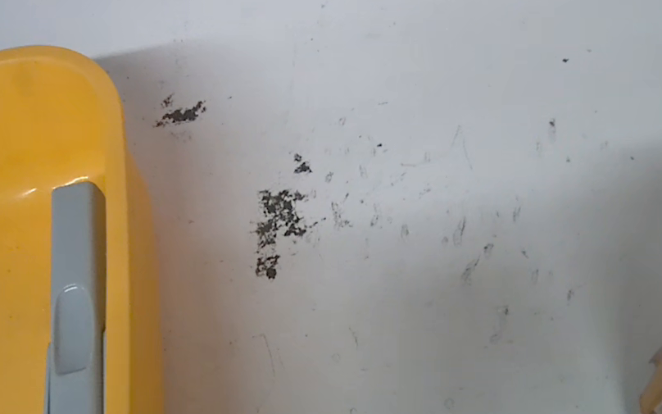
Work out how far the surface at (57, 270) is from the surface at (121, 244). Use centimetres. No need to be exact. 6cm
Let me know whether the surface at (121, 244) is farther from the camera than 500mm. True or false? False
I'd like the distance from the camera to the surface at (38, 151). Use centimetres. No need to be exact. 28cm
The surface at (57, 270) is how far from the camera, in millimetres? 231mm
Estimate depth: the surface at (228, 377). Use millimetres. 238mm
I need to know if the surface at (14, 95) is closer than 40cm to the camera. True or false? True
